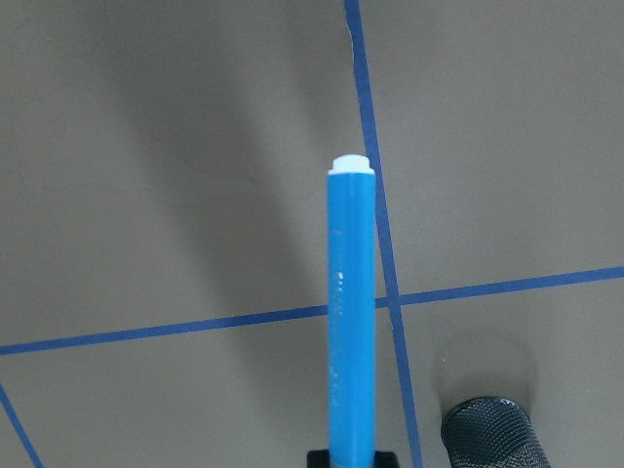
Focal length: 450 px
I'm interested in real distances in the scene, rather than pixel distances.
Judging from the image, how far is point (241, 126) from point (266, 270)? about 4.8 in
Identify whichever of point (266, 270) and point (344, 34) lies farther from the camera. point (266, 270)
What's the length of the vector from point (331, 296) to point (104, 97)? about 11.5 in
